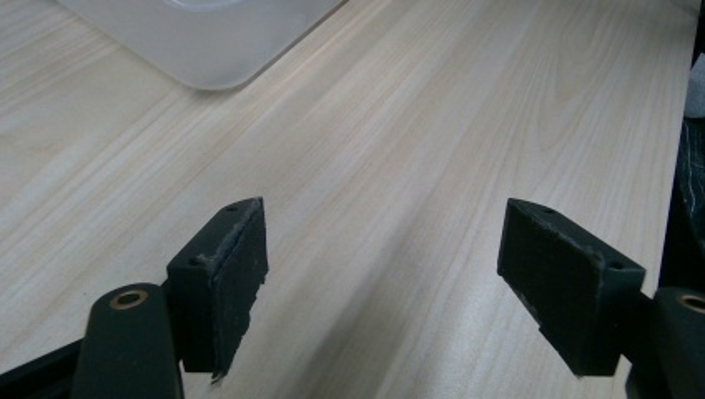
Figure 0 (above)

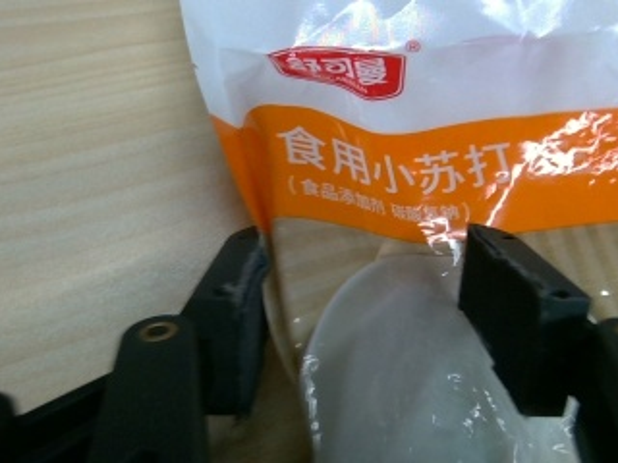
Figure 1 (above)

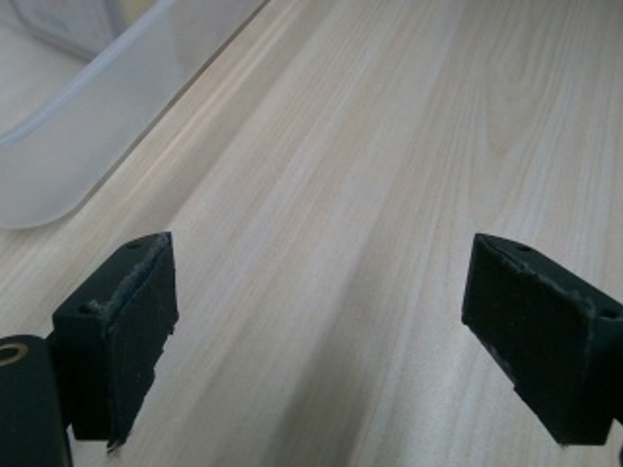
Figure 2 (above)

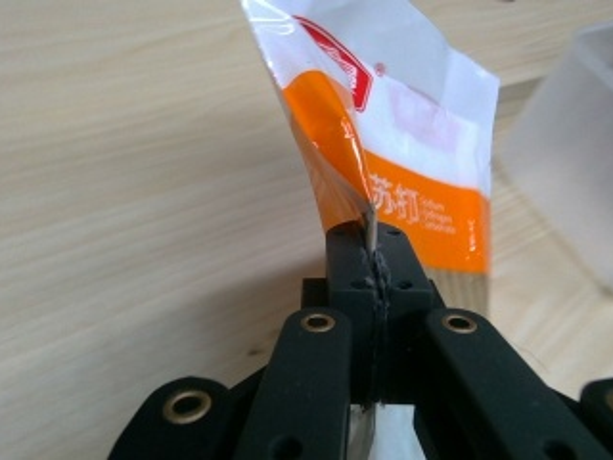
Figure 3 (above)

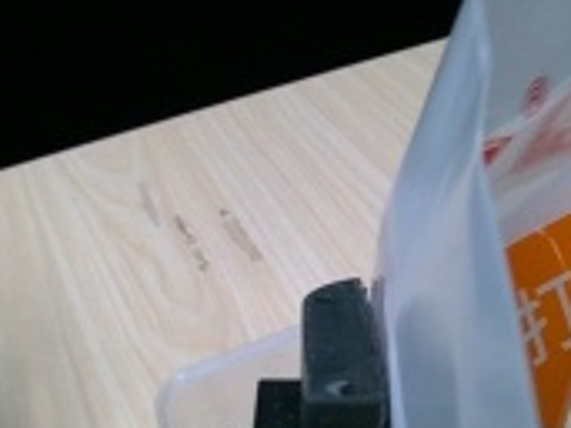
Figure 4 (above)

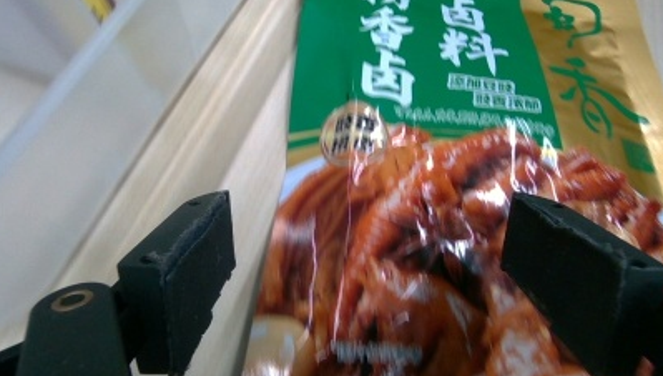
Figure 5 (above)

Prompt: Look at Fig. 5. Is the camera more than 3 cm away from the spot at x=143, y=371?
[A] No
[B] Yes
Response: [B] Yes

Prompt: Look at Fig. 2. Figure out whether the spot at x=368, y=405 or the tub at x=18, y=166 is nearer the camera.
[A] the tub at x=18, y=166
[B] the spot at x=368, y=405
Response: [A] the tub at x=18, y=166

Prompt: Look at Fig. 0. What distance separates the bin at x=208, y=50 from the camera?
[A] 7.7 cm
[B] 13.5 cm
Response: [B] 13.5 cm

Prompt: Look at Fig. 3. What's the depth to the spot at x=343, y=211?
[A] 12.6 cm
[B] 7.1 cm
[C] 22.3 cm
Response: [A] 12.6 cm

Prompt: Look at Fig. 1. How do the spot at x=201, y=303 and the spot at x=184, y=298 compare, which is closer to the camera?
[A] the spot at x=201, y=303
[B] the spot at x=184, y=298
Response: [A] the spot at x=201, y=303

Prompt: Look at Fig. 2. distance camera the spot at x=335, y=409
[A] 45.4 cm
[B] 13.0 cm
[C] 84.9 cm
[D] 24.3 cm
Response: [B] 13.0 cm

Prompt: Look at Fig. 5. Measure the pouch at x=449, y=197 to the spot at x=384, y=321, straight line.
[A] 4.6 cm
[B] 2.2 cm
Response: [A] 4.6 cm

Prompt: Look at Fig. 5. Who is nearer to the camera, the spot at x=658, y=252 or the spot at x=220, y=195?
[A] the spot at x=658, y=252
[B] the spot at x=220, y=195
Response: [B] the spot at x=220, y=195

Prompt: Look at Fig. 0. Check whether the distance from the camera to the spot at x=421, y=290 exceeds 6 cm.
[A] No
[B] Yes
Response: [B] Yes

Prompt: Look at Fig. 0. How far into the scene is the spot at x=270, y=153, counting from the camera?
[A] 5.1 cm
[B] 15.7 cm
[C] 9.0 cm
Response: [B] 15.7 cm

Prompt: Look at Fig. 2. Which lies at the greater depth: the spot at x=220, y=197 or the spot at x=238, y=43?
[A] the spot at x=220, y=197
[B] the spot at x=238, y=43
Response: [B] the spot at x=238, y=43

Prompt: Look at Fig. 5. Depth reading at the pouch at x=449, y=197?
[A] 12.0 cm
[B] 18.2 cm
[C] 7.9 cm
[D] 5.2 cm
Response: [A] 12.0 cm

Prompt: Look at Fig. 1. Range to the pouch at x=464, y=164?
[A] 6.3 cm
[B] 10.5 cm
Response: [B] 10.5 cm

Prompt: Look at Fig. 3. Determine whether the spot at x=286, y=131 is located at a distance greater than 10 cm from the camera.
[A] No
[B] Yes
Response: [B] Yes

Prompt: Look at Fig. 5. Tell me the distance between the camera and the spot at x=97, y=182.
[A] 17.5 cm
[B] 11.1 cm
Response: [B] 11.1 cm

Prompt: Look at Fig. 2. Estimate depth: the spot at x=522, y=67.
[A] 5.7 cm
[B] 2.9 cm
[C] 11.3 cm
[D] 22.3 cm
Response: [D] 22.3 cm

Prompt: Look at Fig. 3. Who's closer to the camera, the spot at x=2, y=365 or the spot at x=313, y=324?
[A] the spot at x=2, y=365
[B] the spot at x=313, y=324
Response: [B] the spot at x=313, y=324

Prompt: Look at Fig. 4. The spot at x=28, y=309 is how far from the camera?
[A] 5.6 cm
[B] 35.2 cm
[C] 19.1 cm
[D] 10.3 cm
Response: [B] 35.2 cm

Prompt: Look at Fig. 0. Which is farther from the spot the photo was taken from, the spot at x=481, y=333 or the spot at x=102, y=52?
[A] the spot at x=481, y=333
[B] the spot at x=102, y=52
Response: [B] the spot at x=102, y=52

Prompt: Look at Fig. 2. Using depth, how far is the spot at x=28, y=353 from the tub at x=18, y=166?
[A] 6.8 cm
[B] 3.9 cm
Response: [A] 6.8 cm

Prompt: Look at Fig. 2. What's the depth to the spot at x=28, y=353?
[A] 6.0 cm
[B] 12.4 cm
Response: [A] 6.0 cm

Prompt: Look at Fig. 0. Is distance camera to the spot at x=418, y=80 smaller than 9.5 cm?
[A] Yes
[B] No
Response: [B] No

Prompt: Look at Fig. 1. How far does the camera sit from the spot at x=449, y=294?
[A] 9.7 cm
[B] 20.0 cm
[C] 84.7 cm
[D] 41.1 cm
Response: [A] 9.7 cm

